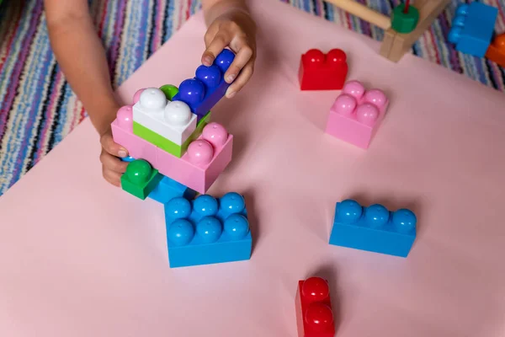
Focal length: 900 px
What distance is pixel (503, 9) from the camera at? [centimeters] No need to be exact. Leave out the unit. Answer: 138
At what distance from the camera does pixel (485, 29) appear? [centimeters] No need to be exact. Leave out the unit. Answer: 130
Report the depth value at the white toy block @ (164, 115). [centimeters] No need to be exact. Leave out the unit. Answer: 91
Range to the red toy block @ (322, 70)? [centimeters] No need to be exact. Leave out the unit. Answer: 116
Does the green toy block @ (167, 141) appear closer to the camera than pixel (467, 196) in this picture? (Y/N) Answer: Y.
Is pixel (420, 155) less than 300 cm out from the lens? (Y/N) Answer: Y.
